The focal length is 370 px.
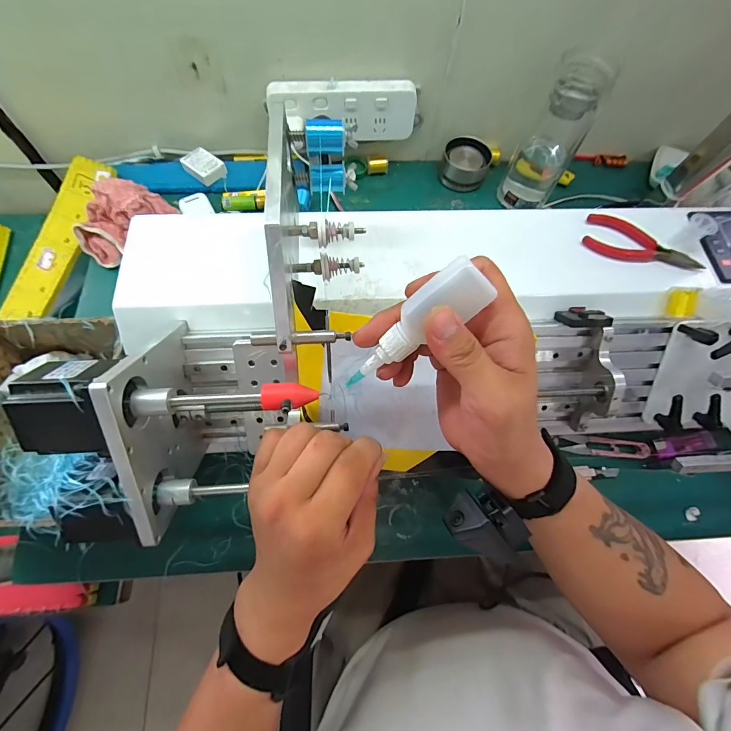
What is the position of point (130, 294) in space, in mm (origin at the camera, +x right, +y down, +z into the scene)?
(-226, -68, 347)

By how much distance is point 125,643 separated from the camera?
96.1 centimetres

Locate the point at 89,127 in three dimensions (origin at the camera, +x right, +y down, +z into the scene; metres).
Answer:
(-0.426, -0.366, 0.553)

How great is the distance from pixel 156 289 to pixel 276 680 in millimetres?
343

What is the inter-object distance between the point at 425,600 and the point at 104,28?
0.85 meters

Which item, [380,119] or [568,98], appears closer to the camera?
[568,98]

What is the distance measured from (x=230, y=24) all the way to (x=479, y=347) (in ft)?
1.75

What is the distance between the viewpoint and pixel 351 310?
0.36 metres

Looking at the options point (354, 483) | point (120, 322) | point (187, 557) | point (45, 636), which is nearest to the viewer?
point (354, 483)

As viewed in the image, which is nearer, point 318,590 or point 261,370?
point 318,590

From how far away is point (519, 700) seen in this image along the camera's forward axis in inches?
10.59

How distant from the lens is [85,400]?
8.88 inches

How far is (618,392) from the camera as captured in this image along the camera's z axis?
347 millimetres

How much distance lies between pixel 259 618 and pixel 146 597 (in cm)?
103.3

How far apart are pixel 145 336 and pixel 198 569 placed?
0.825 feet

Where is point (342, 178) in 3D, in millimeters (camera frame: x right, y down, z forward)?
(-20, -162, 315)

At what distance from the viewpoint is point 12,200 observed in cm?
66.5

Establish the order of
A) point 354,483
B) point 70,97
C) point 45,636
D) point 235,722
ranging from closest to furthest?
point 354,483 → point 235,722 → point 70,97 → point 45,636

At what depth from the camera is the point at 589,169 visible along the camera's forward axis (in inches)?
25.57

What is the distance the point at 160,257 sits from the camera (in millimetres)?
357

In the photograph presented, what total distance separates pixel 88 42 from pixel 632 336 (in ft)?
2.46

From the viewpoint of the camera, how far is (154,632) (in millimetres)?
1001

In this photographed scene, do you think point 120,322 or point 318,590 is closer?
point 318,590
